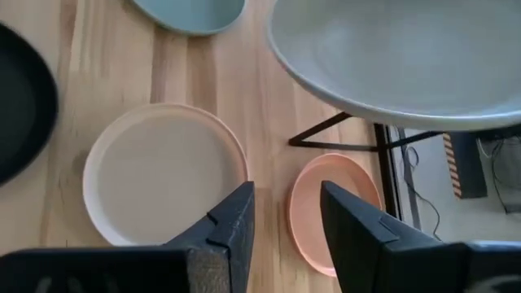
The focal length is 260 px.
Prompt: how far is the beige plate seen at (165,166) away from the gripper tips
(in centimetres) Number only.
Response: 25.4

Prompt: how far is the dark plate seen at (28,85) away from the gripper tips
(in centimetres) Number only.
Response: 31.9

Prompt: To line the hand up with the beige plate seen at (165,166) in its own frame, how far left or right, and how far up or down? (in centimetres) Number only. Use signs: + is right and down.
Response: [-13.4, 8.2]

